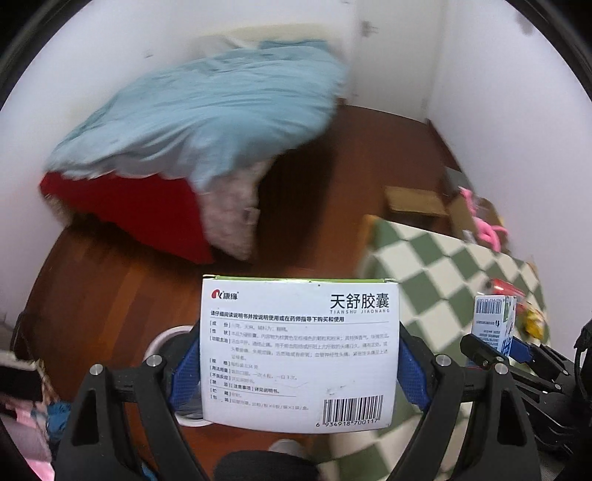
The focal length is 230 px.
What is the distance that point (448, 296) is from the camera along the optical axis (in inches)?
15.29

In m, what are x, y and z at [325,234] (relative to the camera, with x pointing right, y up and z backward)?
(0.120, 0.079, -1.022)

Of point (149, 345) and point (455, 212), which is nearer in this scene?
point (149, 345)

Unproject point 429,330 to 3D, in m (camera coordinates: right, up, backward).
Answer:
(0.239, -0.143, -0.351)

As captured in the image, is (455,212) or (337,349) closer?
(337,349)

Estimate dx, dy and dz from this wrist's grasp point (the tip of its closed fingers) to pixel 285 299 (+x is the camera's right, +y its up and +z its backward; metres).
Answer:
(-0.005, 0.015, 0.038)

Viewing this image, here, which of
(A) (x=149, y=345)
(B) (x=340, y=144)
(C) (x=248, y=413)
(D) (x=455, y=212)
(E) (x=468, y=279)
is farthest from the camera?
(B) (x=340, y=144)

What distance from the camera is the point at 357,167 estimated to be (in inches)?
53.82

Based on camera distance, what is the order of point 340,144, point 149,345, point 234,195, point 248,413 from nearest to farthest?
1. point 248,413
2. point 234,195
3. point 149,345
4. point 340,144

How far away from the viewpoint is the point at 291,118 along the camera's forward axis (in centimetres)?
58.8

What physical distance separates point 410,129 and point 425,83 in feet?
2.14

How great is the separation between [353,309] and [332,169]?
4.467 feet

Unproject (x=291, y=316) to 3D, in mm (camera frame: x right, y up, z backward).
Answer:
(-3, -26, -91)

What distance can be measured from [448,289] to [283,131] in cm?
54.5

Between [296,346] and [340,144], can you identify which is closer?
[296,346]

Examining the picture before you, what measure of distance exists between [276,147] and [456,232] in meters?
1.06

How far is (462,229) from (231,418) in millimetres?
1280

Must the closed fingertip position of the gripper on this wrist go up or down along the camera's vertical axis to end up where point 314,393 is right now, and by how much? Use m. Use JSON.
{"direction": "down", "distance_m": 0.023}

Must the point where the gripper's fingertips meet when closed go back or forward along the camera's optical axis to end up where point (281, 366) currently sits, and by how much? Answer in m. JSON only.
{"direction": "back", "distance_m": 0.046}

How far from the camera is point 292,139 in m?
0.58

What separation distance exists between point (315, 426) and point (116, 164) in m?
0.80

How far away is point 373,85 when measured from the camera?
1.90 m

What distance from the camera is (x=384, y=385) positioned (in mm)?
80

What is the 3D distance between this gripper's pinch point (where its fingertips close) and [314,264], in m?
0.80

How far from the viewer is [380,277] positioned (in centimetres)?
41.3

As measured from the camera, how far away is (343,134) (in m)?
1.67

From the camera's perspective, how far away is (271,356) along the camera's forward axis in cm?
8.6
